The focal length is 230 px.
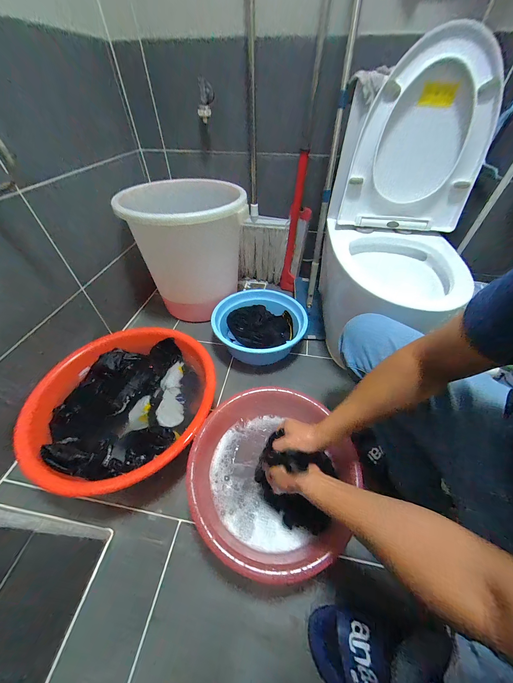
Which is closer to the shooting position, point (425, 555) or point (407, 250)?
point (425, 555)

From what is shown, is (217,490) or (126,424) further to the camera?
(126,424)

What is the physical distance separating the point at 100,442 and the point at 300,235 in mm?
1195

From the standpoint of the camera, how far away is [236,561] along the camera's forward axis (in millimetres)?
436

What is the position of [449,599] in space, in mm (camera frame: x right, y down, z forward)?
(201, 270, 245)

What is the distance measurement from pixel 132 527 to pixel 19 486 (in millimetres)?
363

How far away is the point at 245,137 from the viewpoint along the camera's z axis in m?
1.056

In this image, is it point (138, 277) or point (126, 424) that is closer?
point (126, 424)

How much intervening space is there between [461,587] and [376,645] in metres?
0.342

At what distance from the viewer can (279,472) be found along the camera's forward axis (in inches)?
18.17

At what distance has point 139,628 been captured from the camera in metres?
0.491

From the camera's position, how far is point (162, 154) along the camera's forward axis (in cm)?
113.6

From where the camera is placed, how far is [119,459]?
59.0 cm

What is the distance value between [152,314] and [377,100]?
3.589 ft

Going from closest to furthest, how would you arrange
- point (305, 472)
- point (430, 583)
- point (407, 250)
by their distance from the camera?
point (430, 583), point (305, 472), point (407, 250)

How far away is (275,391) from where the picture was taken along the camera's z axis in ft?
2.244

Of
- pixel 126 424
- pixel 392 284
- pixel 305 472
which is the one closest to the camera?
pixel 305 472

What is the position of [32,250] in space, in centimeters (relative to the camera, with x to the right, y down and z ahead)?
(-65.0, -26.4, 68.2)

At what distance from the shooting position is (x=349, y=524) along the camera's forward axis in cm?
34.7

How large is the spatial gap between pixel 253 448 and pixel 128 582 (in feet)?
1.306

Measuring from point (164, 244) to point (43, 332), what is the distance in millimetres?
658

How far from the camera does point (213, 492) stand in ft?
1.917

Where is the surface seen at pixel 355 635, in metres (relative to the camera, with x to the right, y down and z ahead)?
(0.185, 0.552, 0.440)
